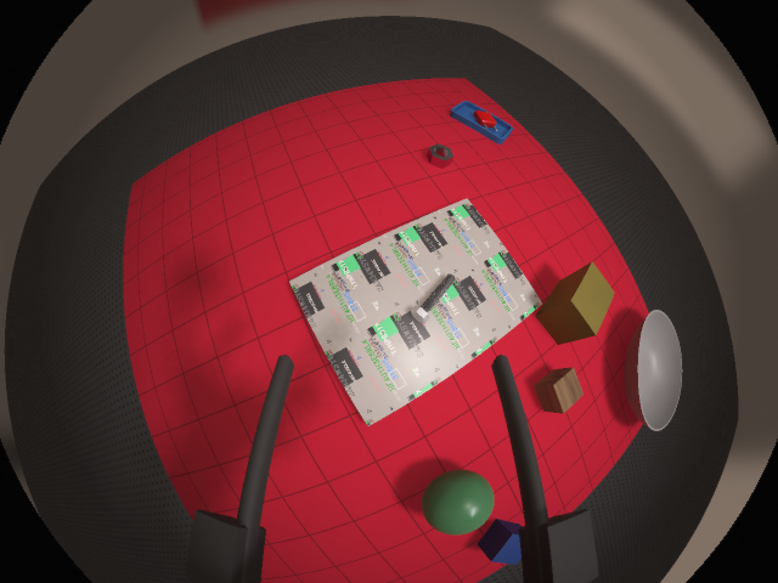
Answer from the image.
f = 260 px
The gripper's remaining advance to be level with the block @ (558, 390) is 39 mm.
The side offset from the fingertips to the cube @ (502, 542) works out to 115 mm right.
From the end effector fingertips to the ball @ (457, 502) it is 155 mm.
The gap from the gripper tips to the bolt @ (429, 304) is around 140 mm.
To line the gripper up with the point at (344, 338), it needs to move 43 mm left.
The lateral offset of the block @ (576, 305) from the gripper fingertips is 186 mm right.
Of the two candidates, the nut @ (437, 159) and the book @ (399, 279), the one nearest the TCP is the book.
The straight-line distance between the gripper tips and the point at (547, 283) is 277 mm.
